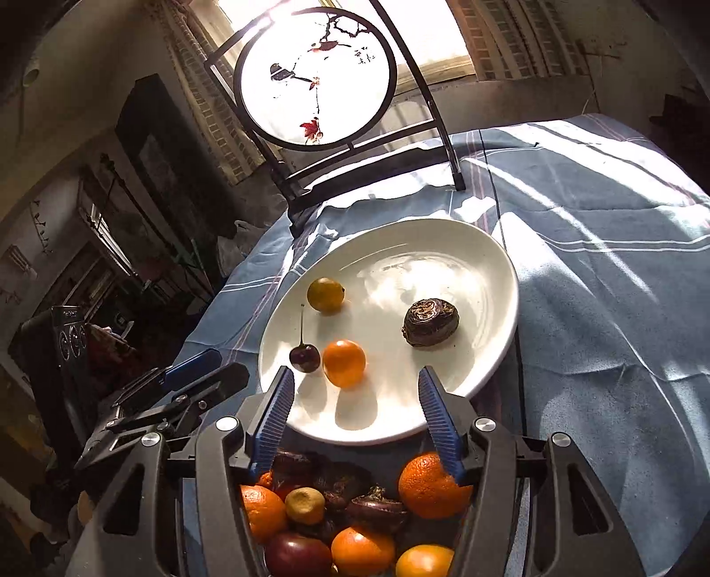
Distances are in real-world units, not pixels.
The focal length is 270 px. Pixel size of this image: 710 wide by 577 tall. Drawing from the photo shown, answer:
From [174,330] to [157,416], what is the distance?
306.2 cm

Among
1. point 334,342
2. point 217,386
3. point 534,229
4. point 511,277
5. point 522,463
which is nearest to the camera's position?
point 522,463

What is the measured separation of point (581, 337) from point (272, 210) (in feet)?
4.500

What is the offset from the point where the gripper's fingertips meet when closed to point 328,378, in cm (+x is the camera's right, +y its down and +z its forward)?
(-2.5, 2.9, 9.6)

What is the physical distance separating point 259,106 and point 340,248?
35.1 cm

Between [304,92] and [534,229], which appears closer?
[534,229]

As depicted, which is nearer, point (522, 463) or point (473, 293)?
point (522, 463)

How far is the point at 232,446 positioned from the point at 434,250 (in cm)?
26.8

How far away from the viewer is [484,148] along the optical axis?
454 mm

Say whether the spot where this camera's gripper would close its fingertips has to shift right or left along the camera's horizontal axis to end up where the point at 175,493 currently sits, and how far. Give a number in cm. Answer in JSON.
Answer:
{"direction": "left", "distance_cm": 5.9}

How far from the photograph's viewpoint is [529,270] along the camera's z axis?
0.706 ft

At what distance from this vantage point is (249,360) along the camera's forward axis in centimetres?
32.9

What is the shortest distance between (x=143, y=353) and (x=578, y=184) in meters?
3.654

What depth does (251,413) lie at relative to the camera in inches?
3.35

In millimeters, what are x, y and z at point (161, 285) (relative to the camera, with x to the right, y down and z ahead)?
(-2149, -182, 2440)

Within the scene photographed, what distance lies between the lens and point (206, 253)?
5.456 feet

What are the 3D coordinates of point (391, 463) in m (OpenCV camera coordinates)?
(0.024, 0.114, 0.167)

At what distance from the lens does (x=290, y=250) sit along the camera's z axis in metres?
0.503

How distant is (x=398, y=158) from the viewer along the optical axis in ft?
1.487

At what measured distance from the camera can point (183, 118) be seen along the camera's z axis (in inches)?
44.25

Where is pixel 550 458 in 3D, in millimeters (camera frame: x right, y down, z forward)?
(57, 46, 56)

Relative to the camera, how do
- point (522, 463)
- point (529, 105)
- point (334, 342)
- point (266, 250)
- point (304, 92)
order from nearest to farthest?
point (522, 463)
point (334, 342)
point (304, 92)
point (266, 250)
point (529, 105)

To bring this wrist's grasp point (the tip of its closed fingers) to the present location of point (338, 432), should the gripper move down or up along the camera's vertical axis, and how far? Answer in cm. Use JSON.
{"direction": "down", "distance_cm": 5.6}

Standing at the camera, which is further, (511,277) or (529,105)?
(529,105)

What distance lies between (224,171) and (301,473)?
4.266ft

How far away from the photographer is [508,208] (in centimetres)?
28.5

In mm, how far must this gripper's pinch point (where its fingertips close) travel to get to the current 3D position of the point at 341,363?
86
